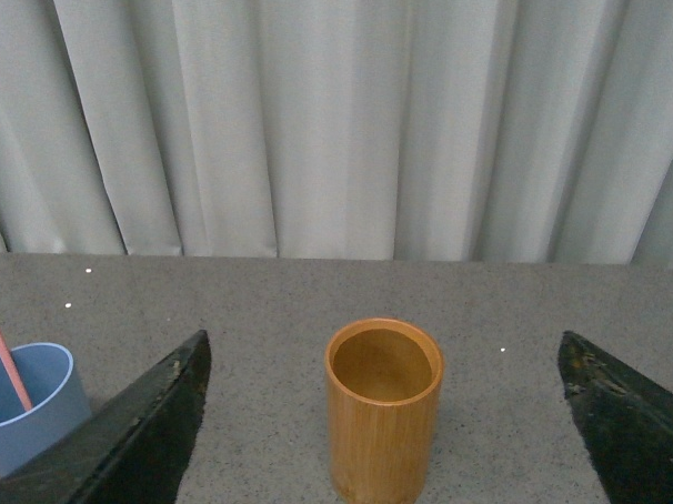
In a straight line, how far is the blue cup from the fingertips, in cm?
Distance is 31.8 centimetres.
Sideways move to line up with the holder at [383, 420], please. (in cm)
Around 2.0 centimetres right.
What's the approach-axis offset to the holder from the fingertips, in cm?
Still 11.2 centimetres.
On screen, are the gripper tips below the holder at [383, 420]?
No.
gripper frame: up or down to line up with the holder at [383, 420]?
You'd move down.
